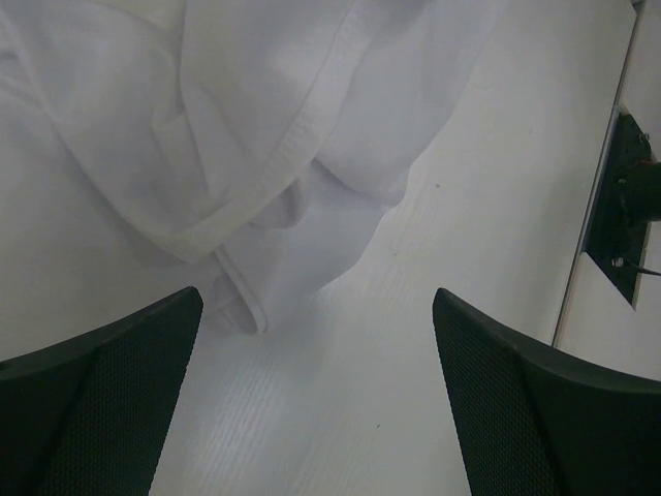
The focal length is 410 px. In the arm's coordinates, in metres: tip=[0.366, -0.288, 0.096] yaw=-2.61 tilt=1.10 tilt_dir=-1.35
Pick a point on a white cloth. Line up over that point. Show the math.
White cloth: pixel (172, 152)
Spot straight below the gripper: (250, 298)
Gap right in the picture ≈ -0.042 m
Gap up in the picture ≈ 0.067 m
Picture right, in the arm's axes = (cos(yaw), sin(yaw)) = (cos(-2.61), sin(-2.61)) = (-0.862, -0.507)
Picture up, in the arm's axes = (-sin(yaw), cos(yaw)) = (0.507, -0.862)
Move = gap right × picture right + gap up × picture up = -0.042 × (-0.862, -0.507) + 0.067 × (0.507, -0.862) = (0.070, -0.036) m
Goal = tip + move = (0.366, -0.288) + (0.070, -0.036) = (0.436, -0.324) m
Length of the move = √(0.070² + (-0.036)²) = 0.079 m
Lined up before moving (within 0.02 m)? 0.079 ≥ 0.02, so no
